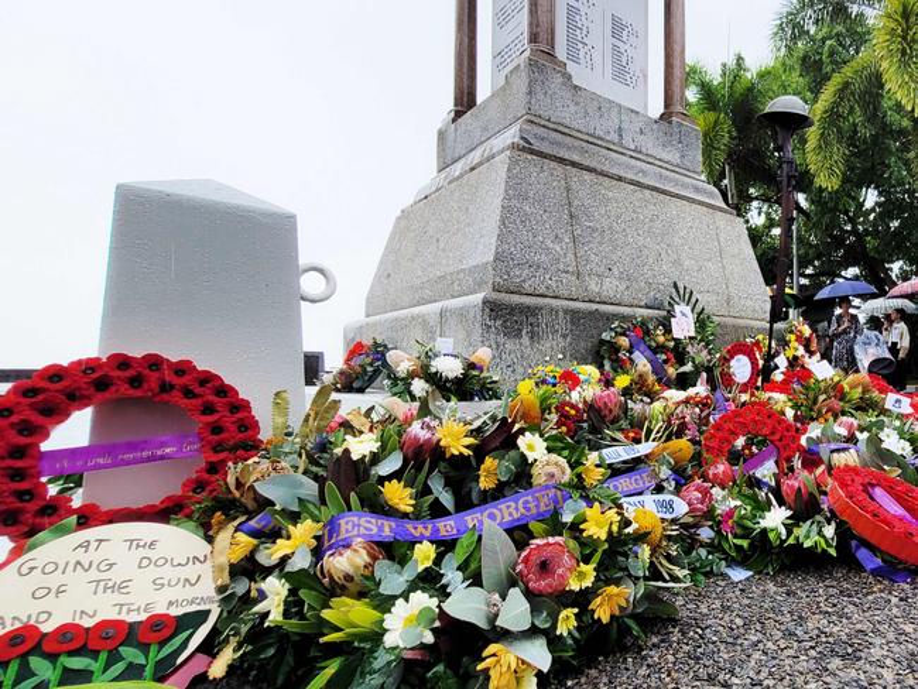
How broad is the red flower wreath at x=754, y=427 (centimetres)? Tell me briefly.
34 cm, roughly.

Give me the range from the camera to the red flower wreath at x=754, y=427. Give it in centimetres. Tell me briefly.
Around 236 cm.

